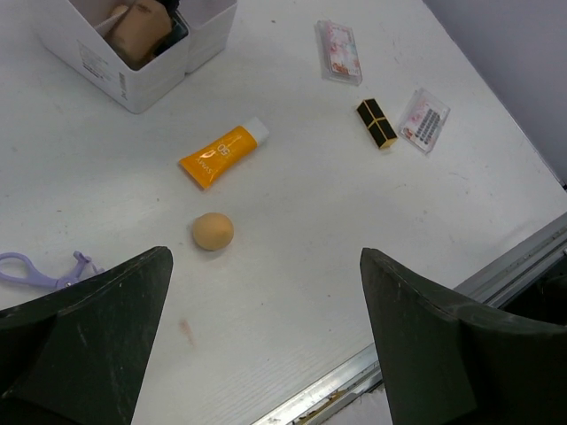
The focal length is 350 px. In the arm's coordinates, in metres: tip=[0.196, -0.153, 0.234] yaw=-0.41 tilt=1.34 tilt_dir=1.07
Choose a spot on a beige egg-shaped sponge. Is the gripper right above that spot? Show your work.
Beige egg-shaped sponge: pixel (213, 229)
Going straight down, the gripper lands at: (195, 323)
Offset right in the image ≈ 0.005 m
Offset up in the image ≈ 0.085 m
Image right, in the arm's axes = (cos(yaw), sin(yaw)) = (cos(-0.41), sin(-0.41)) = (0.917, -0.399)
Image up, in the arm's axes = (-sin(yaw), cos(yaw)) = (0.399, 0.917)
Move = offset right × image right + offset up × image up = 0.005 × (0.917, -0.399) + 0.085 × (0.399, 0.917) = (0.039, 0.076) m
Goal = tip + move = (0.196, -0.153) + (0.039, 0.076) = (0.235, -0.077) m
Distance to move = √(0.039² + 0.076²) = 0.085 m
Lined up (within 0.02 m)? 0.085 ≥ 0.02, so no
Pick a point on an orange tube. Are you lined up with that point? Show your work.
Orange tube: pixel (215, 158)
Going straight down, the gripper lands at: (195, 323)
Offset right in the image ≈ 0.002 m
Offset up in the image ≈ 0.181 m
Image right, in the arm's axes = (cos(yaw), sin(yaw)) = (cos(-0.41), sin(-0.41)) = (0.917, -0.399)
Image up, in the arm's axes = (-sin(yaw), cos(yaw)) = (0.399, 0.917)
Move = offset right × image right + offset up × image up = 0.002 × (0.917, -0.399) + 0.181 × (0.399, 0.917) = (0.074, 0.165) m
Goal = tip + move = (0.196, -0.153) + (0.074, 0.165) = (0.270, 0.012) m
Distance to move = √(0.074² + 0.165²) = 0.181 m
Lined up (within 0.02 m)? 0.181 ≥ 0.02, so no
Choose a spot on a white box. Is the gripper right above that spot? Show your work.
White box: pixel (72, 27)
Going straight down, the gripper lands at: (195, 323)
Offset right in the image ≈ -0.158 m
Offset up in the image ≈ 0.263 m
Image right, in the arm's axes = (cos(yaw), sin(yaw)) = (cos(-0.41), sin(-0.41)) = (0.917, -0.399)
Image up, in the arm's axes = (-sin(yaw), cos(yaw)) = (0.399, 0.917)
Move = offset right × image right + offset up × image up = -0.158 × (0.917, -0.399) + 0.263 × (0.399, 0.917) = (-0.040, 0.304) m
Goal = tip + move = (0.196, -0.153) + (-0.040, 0.304) = (0.156, 0.151) m
Distance to move = √((-0.040)² + 0.304²) = 0.307 m
Lined up (within 0.02 m)? 0.307 ≥ 0.02, so no
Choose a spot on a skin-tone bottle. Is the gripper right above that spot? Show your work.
Skin-tone bottle: pixel (144, 26)
Going straight down, the gripper lands at: (195, 323)
Offset right in the image ≈ -0.091 m
Offset up in the image ≈ 0.268 m
Image right, in the arm's axes = (cos(yaw), sin(yaw)) = (cos(-0.41), sin(-0.41)) = (0.917, -0.399)
Image up, in the arm's axes = (-sin(yaw), cos(yaw)) = (0.399, 0.917)
Move = offset right × image right + offset up × image up = -0.091 × (0.917, -0.399) + 0.268 × (0.399, 0.917) = (0.023, 0.282) m
Goal = tip + move = (0.196, -0.153) + (0.023, 0.282) = (0.219, 0.129) m
Distance to move = √(0.023² + 0.282²) = 0.283 m
Lined up (within 0.02 m)? 0.283 ≥ 0.02, so no
